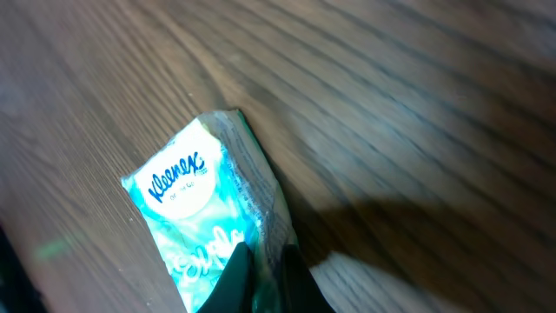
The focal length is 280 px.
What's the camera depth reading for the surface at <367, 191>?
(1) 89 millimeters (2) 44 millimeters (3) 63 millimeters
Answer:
(1)
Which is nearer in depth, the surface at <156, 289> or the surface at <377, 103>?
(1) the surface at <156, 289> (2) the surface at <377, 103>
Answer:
(2)
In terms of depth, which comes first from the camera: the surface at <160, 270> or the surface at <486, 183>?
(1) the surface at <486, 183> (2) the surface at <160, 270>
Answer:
(1)
